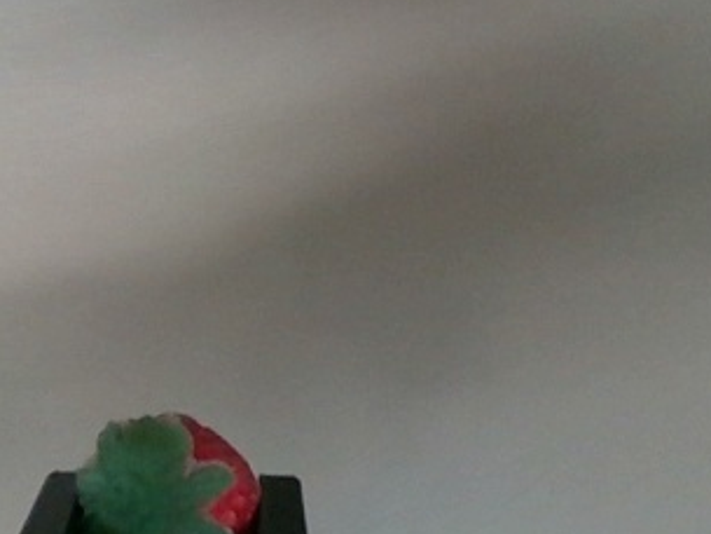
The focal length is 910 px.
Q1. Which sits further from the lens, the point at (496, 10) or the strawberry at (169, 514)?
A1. point at (496, 10)

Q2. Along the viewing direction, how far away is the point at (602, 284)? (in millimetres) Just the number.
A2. 253

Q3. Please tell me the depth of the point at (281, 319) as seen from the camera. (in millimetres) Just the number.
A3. 249

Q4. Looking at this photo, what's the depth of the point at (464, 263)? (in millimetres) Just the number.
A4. 246

